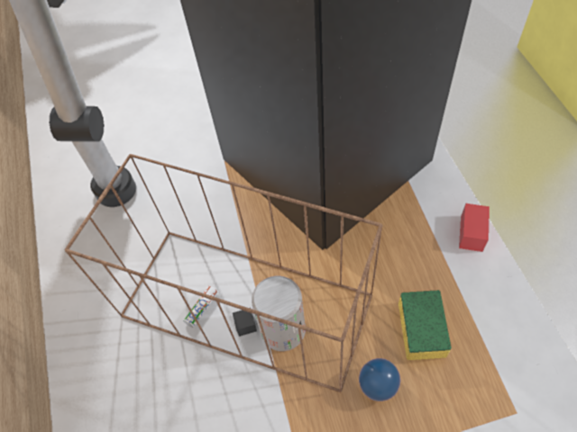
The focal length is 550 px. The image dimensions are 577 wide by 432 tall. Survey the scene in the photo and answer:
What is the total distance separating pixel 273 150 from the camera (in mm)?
791

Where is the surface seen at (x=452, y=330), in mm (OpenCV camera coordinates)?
(243, 171, 802)

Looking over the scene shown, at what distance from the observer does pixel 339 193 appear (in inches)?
31.04

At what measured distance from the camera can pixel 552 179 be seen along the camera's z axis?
202.5 cm

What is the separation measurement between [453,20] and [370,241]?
1.193 feet

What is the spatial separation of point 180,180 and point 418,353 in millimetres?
507

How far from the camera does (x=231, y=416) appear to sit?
2.499ft

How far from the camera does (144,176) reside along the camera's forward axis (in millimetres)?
997

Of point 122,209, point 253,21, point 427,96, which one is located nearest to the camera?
point 253,21

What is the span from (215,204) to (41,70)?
33.6cm

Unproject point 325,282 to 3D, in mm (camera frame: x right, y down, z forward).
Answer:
(57, 104, 857)

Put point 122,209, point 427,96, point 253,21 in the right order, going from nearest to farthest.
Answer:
point 253,21
point 427,96
point 122,209

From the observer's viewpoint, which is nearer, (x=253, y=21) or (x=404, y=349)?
(x=253, y=21)

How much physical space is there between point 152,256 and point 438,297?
1.478 feet

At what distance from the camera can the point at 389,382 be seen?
718mm

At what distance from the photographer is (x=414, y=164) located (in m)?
0.921

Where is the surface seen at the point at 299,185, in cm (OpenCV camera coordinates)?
(1.6, -4.4, 79.6)

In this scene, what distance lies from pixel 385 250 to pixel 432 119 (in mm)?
222

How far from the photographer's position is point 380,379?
717 millimetres

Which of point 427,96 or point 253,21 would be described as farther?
point 427,96

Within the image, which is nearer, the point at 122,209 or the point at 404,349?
the point at 404,349

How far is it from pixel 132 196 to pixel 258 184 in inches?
8.72

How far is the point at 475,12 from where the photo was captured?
101.03 inches
